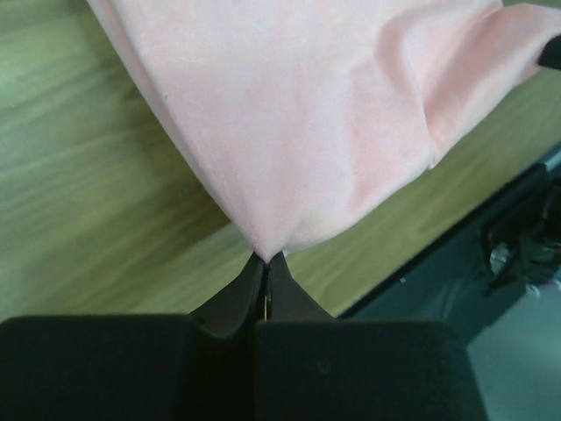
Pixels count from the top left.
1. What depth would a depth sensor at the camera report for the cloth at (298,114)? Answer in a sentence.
The camera depth at the cloth at (298,114) is 17.8 centimetres.
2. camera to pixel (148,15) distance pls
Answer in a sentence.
The range from the camera to pixel (148,15) is 14.2 centimetres.
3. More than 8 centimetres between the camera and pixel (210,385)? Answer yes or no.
No
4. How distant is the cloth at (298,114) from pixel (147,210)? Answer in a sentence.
The distance from pixel (147,210) to the cloth at (298,114) is 9.1 centimetres.
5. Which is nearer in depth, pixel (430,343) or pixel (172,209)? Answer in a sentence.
Of pixel (172,209) and pixel (430,343), the one nearer the lens is pixel (430,343).
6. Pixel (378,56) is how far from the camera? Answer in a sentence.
Along the camera's viewing axis, pixel (378,56) is 19.3 centimetres out.
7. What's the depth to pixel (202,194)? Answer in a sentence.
Pixel (202,194) has a depth from the camera of 18.3 centimetres.
